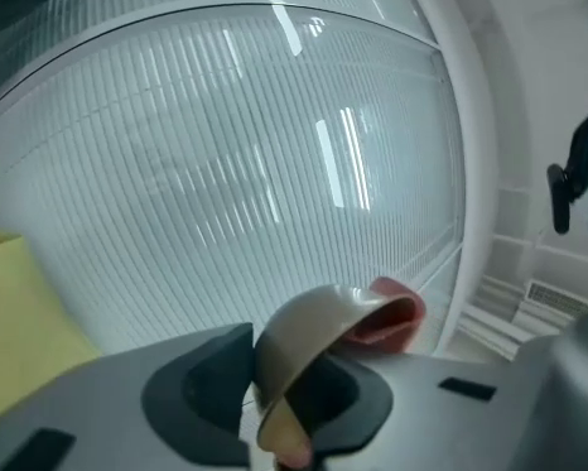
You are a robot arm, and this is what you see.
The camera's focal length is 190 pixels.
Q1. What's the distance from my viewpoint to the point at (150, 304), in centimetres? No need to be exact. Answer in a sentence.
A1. The point at (150, 304) appears at a camera distance of 34 cm.

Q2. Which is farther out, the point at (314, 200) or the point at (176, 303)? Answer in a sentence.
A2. Comparing the point at (314, 200) with the point at (176, 303), the object at greater depth is the point at (314, 200).

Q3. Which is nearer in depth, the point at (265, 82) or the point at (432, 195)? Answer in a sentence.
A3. Looking at the point at (265, 82) and the point at (432, 195), what sits nearer the lens is the point at (265, 82).

